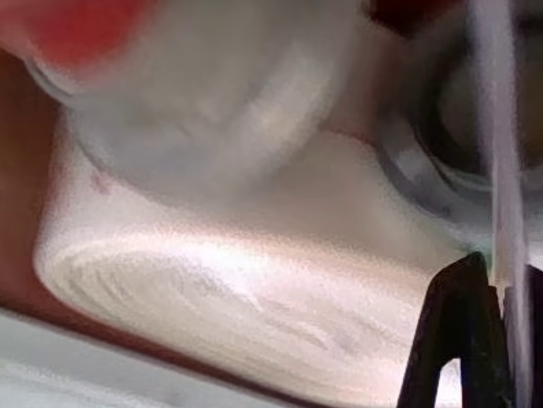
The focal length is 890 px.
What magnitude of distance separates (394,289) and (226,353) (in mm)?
162

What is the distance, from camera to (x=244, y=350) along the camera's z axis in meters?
0.47

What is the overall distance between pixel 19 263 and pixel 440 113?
20.4 cm

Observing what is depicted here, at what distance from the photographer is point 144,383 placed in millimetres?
443

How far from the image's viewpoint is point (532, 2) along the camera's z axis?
12.70 inches

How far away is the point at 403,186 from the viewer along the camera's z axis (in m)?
0.31

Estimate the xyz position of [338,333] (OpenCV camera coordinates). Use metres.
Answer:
(0.032, 0.062, 0.421)

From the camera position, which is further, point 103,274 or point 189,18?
point 103,274

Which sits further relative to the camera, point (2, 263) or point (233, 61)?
point (2, 263)

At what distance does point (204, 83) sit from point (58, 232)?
0.14 m

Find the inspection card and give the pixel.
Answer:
(491, 50)

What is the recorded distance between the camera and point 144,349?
1.476 ft

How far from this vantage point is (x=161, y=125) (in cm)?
25.3

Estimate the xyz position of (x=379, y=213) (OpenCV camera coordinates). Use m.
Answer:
(0.040, 0.004, 0.326)

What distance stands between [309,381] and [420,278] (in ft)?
0.61

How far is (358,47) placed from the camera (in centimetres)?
35.0

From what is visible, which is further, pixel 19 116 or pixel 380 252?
pixel 19 116

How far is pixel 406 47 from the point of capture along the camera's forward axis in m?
0.35
